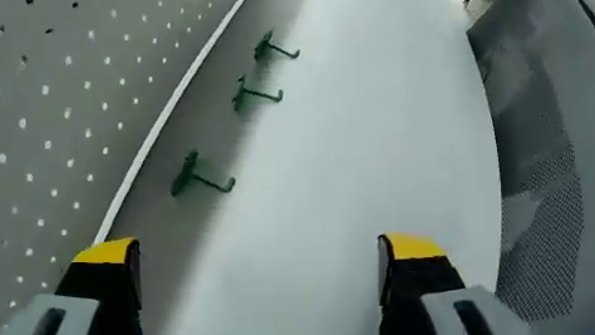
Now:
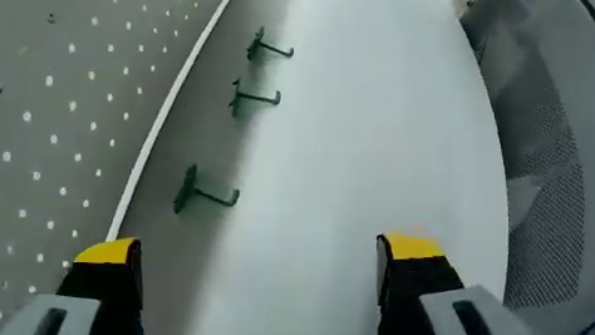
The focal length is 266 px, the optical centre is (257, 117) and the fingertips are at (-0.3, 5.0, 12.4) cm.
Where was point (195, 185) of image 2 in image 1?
[194, 171]
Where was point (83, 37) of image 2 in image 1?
[80, 49]
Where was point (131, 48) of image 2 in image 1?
[128, 59]
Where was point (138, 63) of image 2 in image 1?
[136, 74]
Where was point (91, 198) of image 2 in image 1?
[81, 201]
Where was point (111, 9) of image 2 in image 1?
[111, 20]
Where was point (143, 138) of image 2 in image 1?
[138, 146]
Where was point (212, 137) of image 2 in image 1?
[214, 128]
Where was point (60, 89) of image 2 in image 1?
[56, 98]
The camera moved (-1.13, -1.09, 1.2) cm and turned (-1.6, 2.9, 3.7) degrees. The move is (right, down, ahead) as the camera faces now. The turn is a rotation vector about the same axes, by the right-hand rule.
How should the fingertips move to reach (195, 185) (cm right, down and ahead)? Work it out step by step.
In image 1: (194, 171)
Lens distortion: small
Corrected for the turn = (194, 171) rotated by (1.6, -2.9, -3.7) degrees = (183, 168)
Shift in y = 168 − 185 = -17 px
Pixels from centre = 168 − 117 = 51 px
Depth = (focal length × move down − pixels from centre × move ahead) / shift = (266 × (-1.09) − 51 × 1.2) / (-17) = (-289.94 − 61.2) / (-17) = -351.14 / (-17) = 20.7 cm
Right of the camera ≈ -5.0 cm
Down from the camera ≈ 5.5 cm
From the fingertips = (right, down, depth) − fingertips = (-5.0, 5.5, 20.7) − (-0.3, 5.0, 12.4) = (-4.7, 0.5, 8.3) cm
Between the fingers? no
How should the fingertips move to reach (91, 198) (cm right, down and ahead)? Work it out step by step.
In image 1: (81, 201)
Lens distortion: too large to triangulate
Depth ≈ 16.3 cm
Right of the camera ≈ -12.4 cm
Down from the camera ≈ 6.1 cm
From the fingertips = (right, down, depth) − fingertips = (-12.4, 6.1, 16.3) − (-0.3, 5.0, 12.4) = (-12.1, 1.1, 3.9) cm
Between the fingers? no
